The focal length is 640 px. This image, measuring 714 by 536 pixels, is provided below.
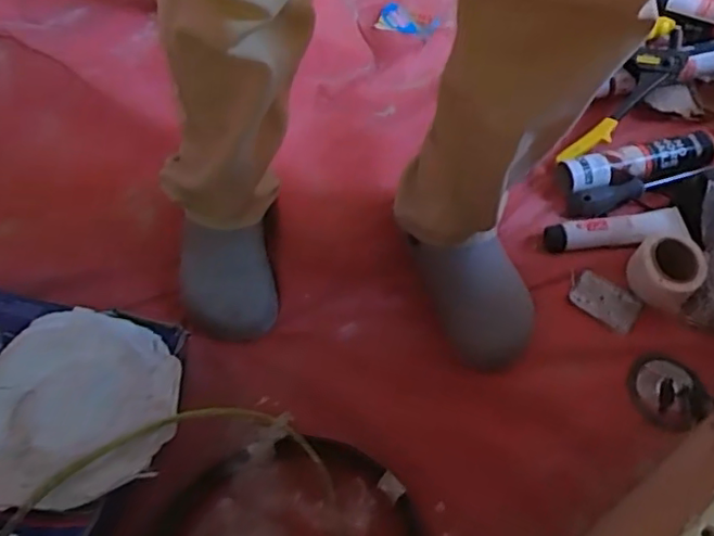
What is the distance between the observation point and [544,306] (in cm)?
76.4

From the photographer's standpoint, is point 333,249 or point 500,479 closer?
point 500,479

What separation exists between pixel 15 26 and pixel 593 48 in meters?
0.921

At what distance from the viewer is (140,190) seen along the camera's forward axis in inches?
35.20

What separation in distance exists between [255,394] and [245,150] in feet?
0.848

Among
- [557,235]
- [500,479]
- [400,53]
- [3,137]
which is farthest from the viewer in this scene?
[400,53]

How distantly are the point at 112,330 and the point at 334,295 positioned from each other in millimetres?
250

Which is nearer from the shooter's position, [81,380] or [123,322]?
[81,380]

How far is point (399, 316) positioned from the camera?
75.5 cm

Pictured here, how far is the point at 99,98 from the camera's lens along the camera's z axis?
0.951 m

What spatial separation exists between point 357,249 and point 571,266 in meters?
0.262

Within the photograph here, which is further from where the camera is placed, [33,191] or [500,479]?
[33,191]

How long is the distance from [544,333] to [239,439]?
1.192 feet

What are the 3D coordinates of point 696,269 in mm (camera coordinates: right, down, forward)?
(392, 2, 740)

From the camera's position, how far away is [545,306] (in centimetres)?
76.4

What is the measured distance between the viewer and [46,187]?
0.878 m

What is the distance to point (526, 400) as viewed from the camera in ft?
2.332

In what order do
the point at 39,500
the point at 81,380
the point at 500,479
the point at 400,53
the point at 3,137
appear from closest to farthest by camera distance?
the point at 39,500 < the point at 81,380 < the point at 500,479 < the point at 3,137 < the point at 400,53

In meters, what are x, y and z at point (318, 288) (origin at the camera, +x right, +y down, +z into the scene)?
(-0.046, 0.024, 0.768)

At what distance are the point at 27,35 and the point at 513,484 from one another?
3.136 ft

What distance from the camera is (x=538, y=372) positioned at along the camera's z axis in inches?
28.67

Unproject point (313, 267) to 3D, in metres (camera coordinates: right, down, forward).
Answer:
(-0.053, -0.001, 0.781)

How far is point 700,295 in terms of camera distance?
0.741m
